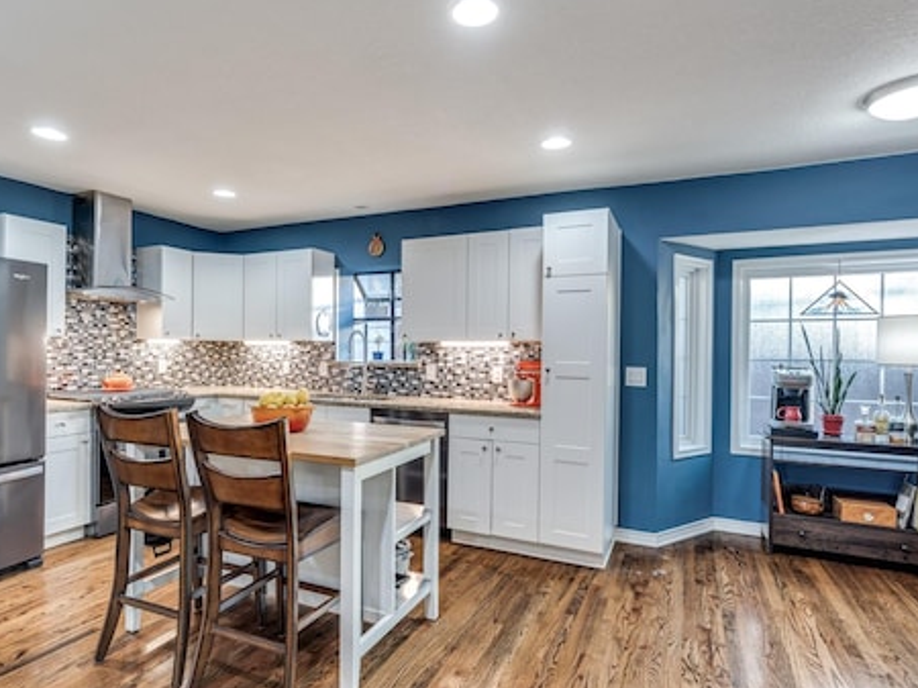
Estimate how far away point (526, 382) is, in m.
4.188
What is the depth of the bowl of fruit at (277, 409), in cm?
268.9
